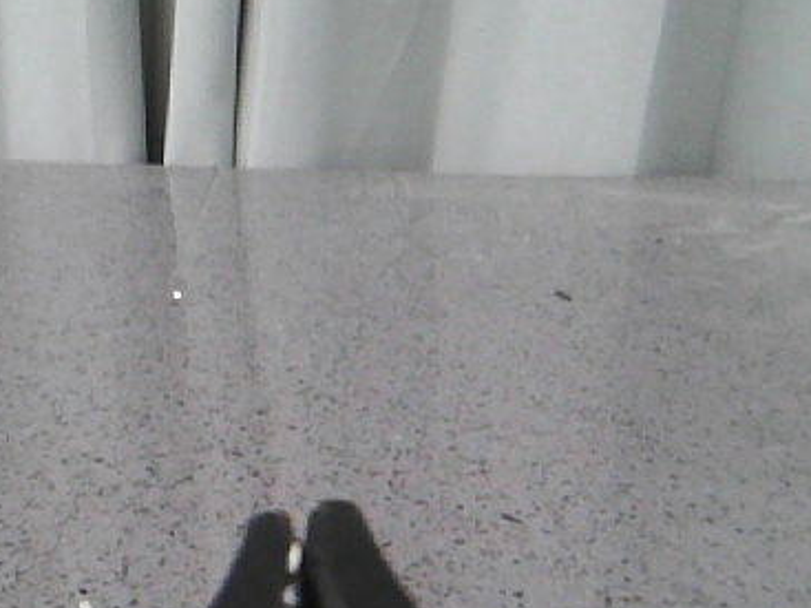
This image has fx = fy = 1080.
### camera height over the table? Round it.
17 cm

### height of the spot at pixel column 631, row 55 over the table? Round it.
7 cm

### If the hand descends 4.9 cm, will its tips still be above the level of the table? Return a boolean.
true

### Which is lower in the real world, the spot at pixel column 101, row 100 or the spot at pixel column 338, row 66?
the spot at pixel column 101, row 100

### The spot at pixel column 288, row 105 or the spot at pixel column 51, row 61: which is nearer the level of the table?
the spot at pixel column 288, row 105

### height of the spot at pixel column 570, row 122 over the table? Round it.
3 cm

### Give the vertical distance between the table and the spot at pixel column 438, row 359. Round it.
0 cm

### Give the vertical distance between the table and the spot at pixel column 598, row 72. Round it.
6 cm

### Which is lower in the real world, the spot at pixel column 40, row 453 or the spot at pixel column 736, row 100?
the spot at pixel column 40, row 453

